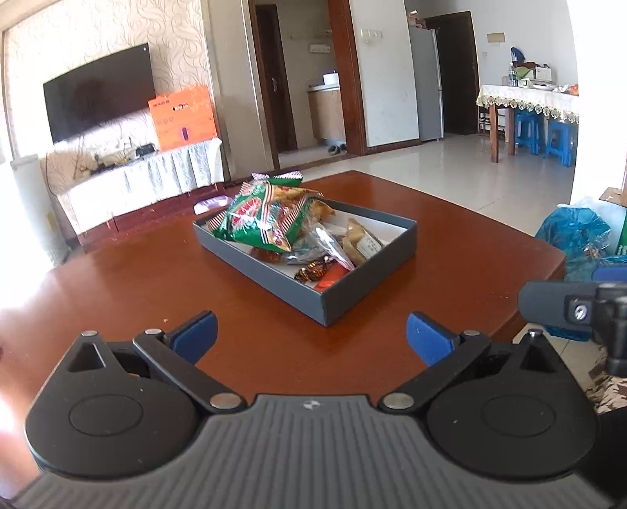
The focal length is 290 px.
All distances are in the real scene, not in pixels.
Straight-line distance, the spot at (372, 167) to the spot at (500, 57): 300 centimetres.
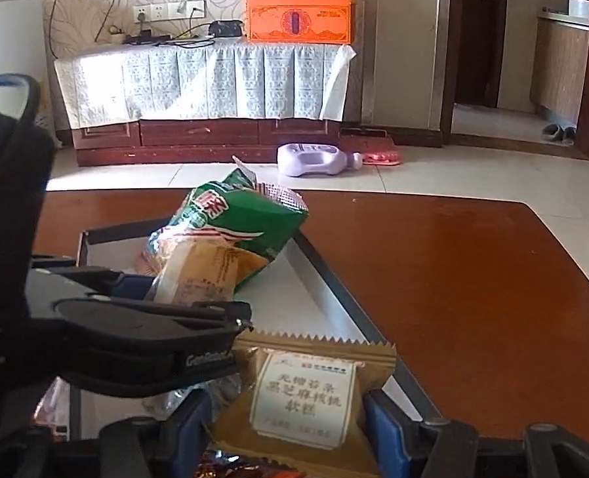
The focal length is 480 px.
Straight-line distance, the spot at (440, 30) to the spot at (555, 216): 104 centimetres.
